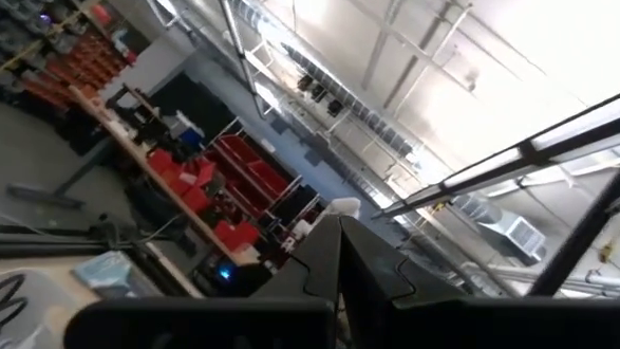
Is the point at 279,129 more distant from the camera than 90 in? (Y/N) Y
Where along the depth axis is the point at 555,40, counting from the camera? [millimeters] Approximately 2194 mm.
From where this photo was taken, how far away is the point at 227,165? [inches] 185.6 in or so.
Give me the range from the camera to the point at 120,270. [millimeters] It's roughly 656 mm from the lens.
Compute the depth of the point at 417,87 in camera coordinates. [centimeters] 354.7 cm.
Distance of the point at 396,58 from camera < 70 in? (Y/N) N
